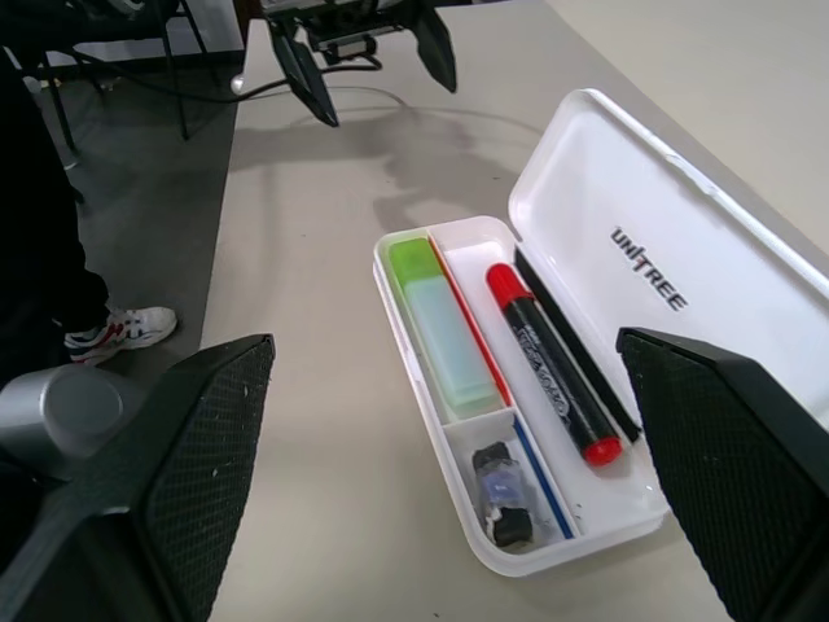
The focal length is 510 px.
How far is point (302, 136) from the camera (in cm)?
41.8
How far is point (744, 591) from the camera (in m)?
0.065
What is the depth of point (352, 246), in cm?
32.7
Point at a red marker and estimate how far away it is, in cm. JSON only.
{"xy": [586, 421], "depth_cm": 21.8}
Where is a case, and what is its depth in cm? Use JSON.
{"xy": [631, 240], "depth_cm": 22.8}
